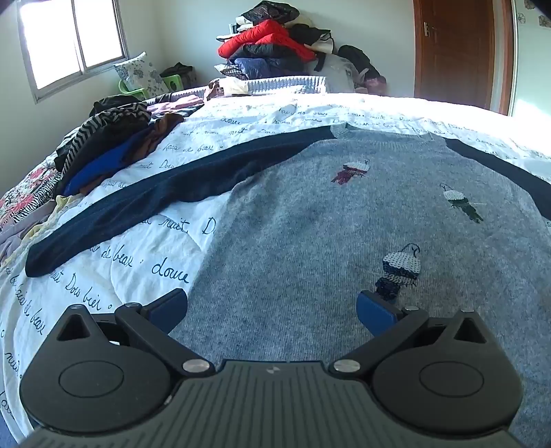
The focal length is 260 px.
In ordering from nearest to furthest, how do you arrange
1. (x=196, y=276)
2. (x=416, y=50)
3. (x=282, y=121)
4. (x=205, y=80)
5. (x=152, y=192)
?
(x=196, y=276) → (x=152, y=192) → (x=282, y=121) → (x=416, y=50) → (x=205, y=80)

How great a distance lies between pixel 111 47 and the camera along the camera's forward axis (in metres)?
1.570

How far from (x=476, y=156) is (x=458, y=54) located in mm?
2393

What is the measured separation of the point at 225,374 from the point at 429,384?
2.04 inches

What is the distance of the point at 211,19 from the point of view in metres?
1.880

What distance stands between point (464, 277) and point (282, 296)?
0.160 metres

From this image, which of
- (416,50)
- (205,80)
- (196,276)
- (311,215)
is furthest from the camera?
(205,80)

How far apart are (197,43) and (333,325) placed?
291.0 cm

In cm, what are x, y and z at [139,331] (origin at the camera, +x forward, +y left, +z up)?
(7.2, 4.4, -3.3)

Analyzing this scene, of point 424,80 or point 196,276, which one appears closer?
point 196,276

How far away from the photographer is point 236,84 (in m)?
0.920

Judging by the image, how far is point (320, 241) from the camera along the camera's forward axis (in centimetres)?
23.6

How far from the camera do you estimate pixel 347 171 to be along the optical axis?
31.8 centimetres

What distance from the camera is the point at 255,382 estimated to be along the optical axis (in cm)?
5.4

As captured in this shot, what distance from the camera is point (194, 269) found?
0.769 feet

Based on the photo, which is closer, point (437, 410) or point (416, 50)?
point (437, 410)

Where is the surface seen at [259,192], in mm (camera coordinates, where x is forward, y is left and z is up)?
(303, 15, 45)

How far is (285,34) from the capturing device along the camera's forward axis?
1.436m

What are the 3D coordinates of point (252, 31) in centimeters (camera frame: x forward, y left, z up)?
(141.1, 13.4, 140.6)

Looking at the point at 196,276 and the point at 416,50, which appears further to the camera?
the point at 416,50

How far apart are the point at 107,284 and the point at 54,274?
0.386ft

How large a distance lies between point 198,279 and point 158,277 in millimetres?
50

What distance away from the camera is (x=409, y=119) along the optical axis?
469 millimetres
